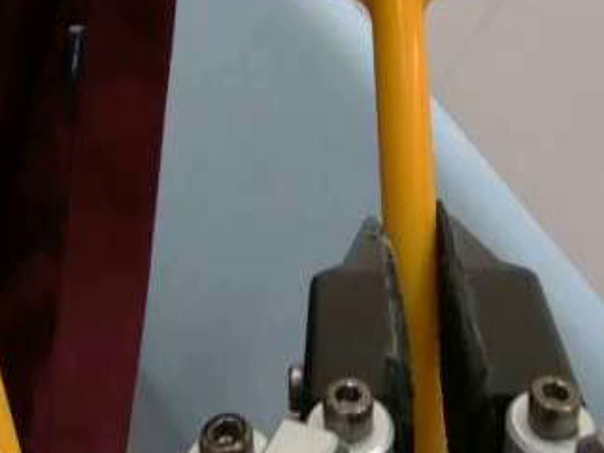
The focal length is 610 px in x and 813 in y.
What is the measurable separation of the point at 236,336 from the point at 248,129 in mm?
172

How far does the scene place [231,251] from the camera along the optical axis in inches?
26.92

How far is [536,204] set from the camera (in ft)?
2.11

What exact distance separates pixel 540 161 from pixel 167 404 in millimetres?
460

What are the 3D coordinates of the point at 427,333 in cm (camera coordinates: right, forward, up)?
(2.5, 12.0, -1.6)

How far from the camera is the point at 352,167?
2.086 feet

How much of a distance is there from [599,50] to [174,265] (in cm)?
49.4

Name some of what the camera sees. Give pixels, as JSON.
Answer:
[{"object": "hanger bar", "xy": [421, 297]}, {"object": "garment", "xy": [59, 185]}]

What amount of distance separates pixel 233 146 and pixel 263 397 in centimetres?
21.1

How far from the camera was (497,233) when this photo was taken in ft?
1.94

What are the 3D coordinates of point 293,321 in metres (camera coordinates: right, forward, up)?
(-0.008, 0.636, -0.074)

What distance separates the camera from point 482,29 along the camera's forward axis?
675mm

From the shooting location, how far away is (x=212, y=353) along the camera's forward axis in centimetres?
68.1

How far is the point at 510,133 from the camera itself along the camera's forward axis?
0.66m

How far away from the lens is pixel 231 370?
0.67 meters
